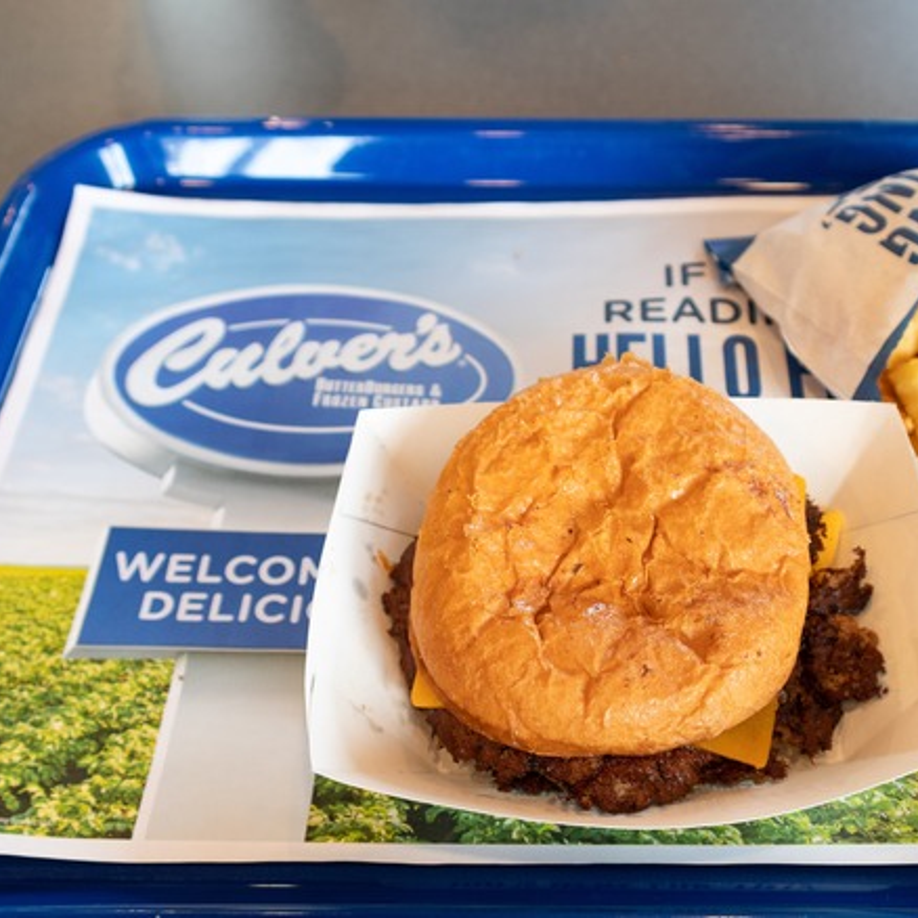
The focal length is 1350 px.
**Question:** Let me know whether the burger at (627, 598) exceeds 8 centimetres in width. Reply YES or NO.
**Answer:** YES

**Question:** The burger at (627, 598) — depth? No need to be exact.
**Answer:** 31 centimetres

**Question:** Which of these two is further from the camera: the ground beef patty at (686, 770), the paper fry bag at (912, 248)?
**Answer:** the paper fry bag

